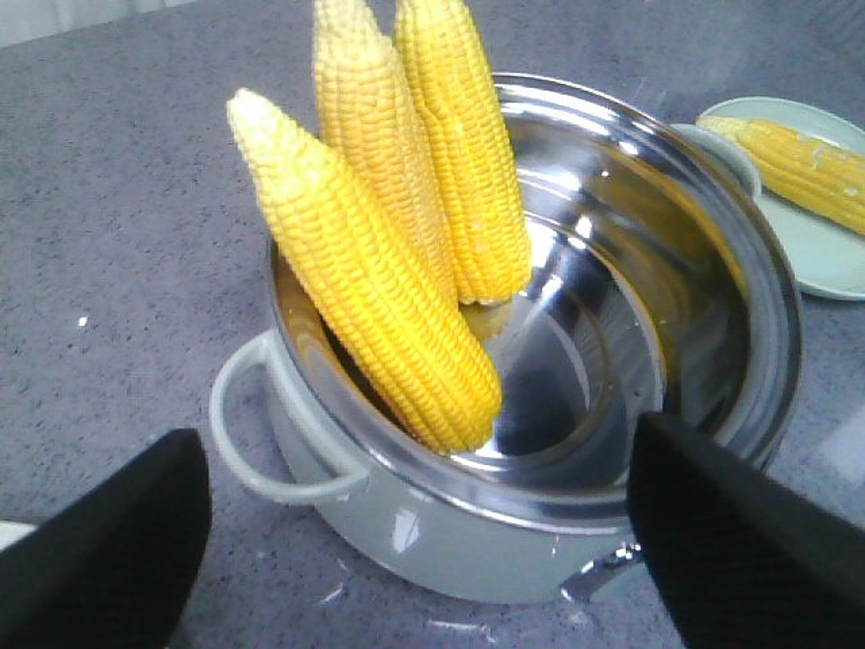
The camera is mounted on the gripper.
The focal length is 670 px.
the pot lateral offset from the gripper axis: right 13.5 cm
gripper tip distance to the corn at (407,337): 15.3 cm
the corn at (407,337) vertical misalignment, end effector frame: down 4.4 cm
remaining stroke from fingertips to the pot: 23.6 cm
